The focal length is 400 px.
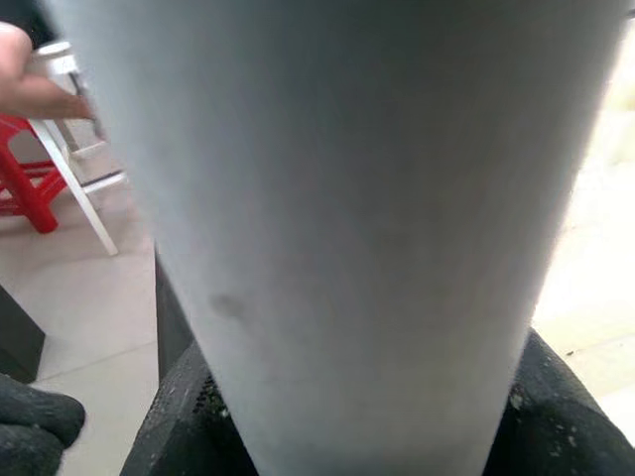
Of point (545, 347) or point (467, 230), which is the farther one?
point (545, 347)

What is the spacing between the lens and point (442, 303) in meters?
0.047

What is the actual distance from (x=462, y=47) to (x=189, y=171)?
0.093ft

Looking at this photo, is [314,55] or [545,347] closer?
[314,55]

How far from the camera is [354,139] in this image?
0.037 metres

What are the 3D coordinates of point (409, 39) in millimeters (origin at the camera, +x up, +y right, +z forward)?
(16, 8, 33)

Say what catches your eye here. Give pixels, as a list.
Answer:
- red stool [25,182]

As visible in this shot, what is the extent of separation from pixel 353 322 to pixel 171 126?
2.9cm

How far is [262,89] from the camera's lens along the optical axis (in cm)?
3.5

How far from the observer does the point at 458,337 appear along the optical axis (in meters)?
0.050

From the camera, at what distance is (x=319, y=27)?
0.033 m

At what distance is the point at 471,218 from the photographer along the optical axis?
0.136 ft

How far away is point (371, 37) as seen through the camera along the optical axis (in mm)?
33

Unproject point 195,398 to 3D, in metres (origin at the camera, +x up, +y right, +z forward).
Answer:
(-0.025, -0.019, 0.062)

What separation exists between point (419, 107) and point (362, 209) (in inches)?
0.43

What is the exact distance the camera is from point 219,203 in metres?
0.042

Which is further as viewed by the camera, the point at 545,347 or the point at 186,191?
the point at 545,347

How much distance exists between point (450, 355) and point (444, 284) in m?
0.012
